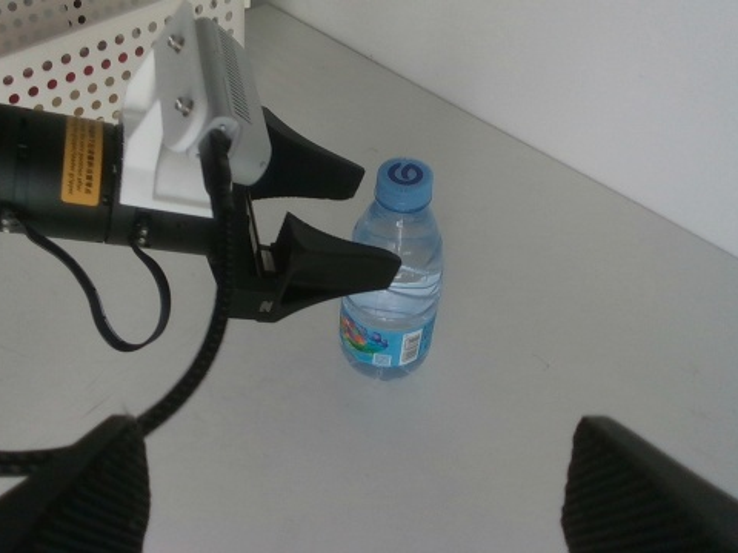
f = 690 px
Left/right offset of the blue cap seen at (403, 188) with respect to the end effector?
A) right by 1.4 in
B) left by 1.4 in
A) right by 1.4 in
How much more forward travel do the fingers need to be level with the blue cap seen at (403, 188)?
A) 6.7 in
B) 10.4 in
B) 10.4 in
